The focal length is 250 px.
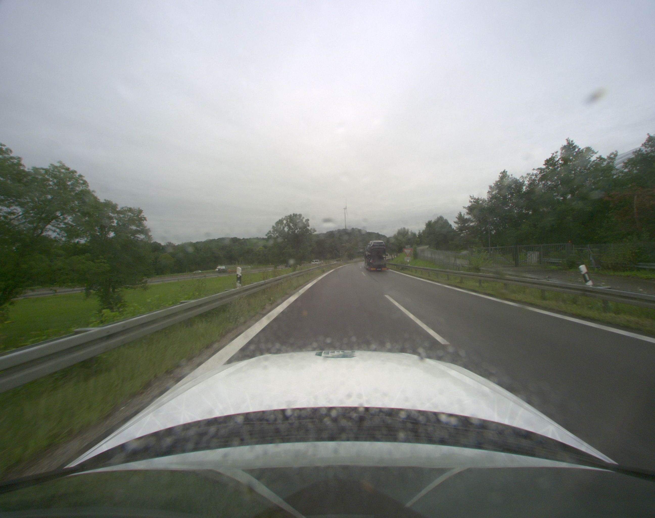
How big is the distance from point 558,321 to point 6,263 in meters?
32.6

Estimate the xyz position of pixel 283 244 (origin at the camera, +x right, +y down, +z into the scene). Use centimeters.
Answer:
(-1015, -275, 5083)

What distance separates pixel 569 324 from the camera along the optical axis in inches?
226

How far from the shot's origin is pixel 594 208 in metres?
26.5

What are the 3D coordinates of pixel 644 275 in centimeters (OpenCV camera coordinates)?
(1741, 97, 1367)

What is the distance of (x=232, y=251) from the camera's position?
23.5 feet

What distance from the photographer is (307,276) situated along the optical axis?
1851 cm

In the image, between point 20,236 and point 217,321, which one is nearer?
point 217,321

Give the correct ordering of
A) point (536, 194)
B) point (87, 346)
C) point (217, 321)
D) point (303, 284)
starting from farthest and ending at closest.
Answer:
point (536, 194) → point (303, 284) → point (217, 321) → point (87, 346)

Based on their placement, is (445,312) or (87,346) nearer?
(87,346)

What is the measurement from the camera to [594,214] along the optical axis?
2701 cm

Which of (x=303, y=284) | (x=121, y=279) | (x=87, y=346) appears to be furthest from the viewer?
(x=121, y=279)

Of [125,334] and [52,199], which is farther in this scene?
[52,199]

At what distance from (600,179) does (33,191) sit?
5305 cm

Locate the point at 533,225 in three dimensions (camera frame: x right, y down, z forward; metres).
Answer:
(25.61, -4.03, 31.19)

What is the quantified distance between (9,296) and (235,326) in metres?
25.0

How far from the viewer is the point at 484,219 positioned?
126 feet

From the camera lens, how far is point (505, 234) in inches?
1468

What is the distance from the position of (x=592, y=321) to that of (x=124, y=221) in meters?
37.3

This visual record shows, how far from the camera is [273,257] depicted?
171ft

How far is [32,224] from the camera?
20.1 metres

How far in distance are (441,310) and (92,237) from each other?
98.8ft

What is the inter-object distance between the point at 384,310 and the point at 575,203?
33984 mm
